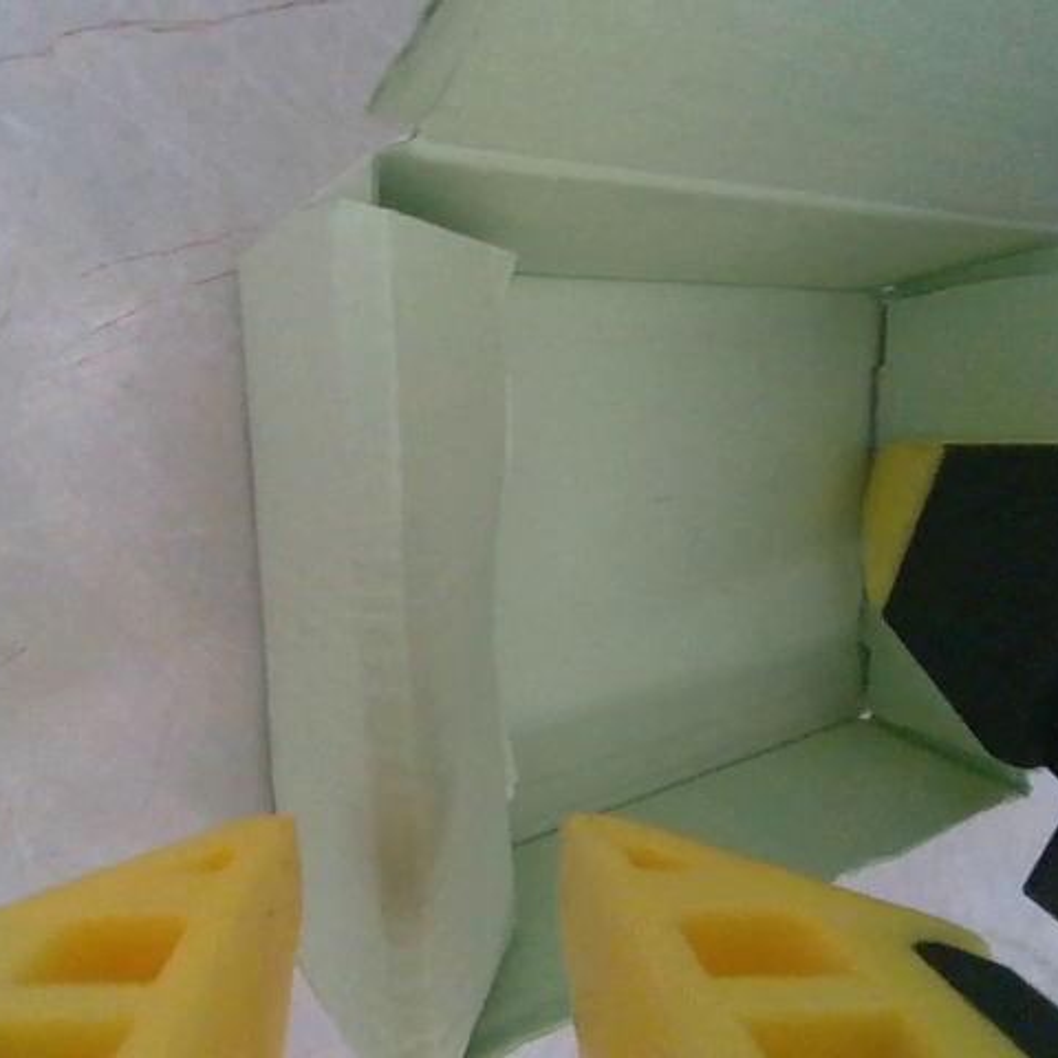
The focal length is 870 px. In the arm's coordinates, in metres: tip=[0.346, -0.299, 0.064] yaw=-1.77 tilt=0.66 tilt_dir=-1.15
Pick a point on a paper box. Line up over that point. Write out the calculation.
Paper box: at (589, 351)
Where the gripper would land: (429, 859)
Offset right in the picture: about 0.051 m
Offset up in the picture: about 0.060 m
Picture right, in the arm's axes = (cos(yaw), sin(yaw)) = (cos(-1.77), sin(-1.77)) = (-0.198, -0.980)
Picture up, in the arm's axes = (-sin(yaw), cos(yaw)) = (0.980, -0.198)
Move = offset right * picture right + offset up * picture up = 0.051 * (-0.198, -0.980) + 0.060 * (0.980, -0.198) = (0.049, -0.062) m
New position = tip + move = (0.346, -0.299) + (0.049, -0.062) = (0.395, -0.361) m
Distance to move = sqrt(0.049^2 + (-0.062)^2) = 0.079 m
Lined up already (within 0.02 m)? 0.079 >= 0.02, so no
